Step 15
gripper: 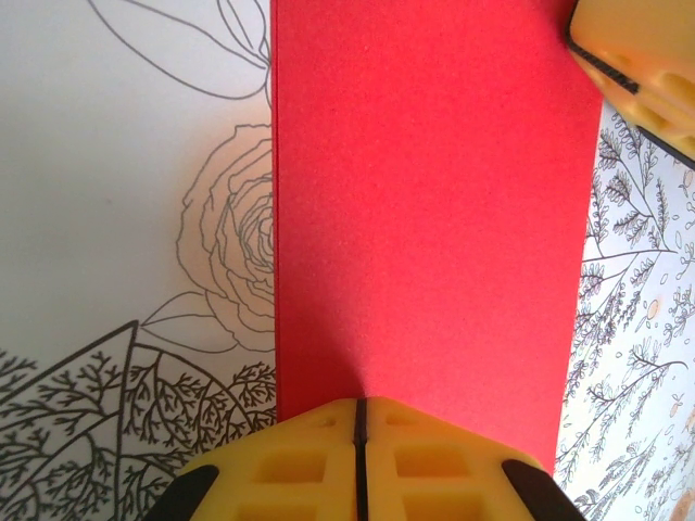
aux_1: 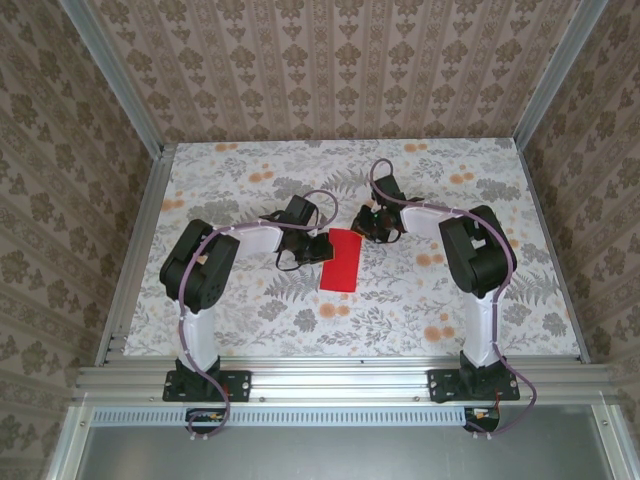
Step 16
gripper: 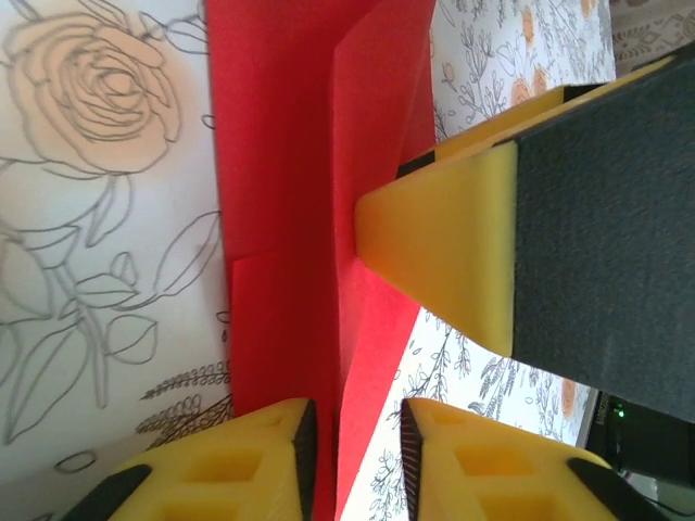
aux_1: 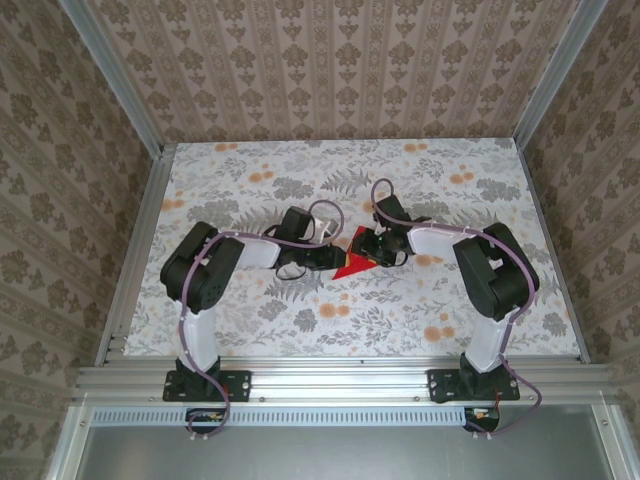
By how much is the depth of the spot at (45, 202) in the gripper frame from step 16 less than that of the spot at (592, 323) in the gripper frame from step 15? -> 3.3 inches
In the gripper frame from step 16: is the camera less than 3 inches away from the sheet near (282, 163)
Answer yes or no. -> no
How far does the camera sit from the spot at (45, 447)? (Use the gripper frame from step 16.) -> approximately 2.5 inches
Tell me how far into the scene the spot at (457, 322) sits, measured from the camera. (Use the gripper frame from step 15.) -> approximately 4.1 inches
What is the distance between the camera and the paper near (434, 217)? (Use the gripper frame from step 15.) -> approximately 3.6 inches
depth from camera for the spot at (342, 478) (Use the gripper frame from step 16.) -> approximately 4.6 inches
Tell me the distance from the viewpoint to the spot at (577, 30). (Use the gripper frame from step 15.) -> approximately 3.6 inches
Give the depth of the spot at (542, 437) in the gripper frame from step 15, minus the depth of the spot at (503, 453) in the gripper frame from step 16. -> 2.9 inches
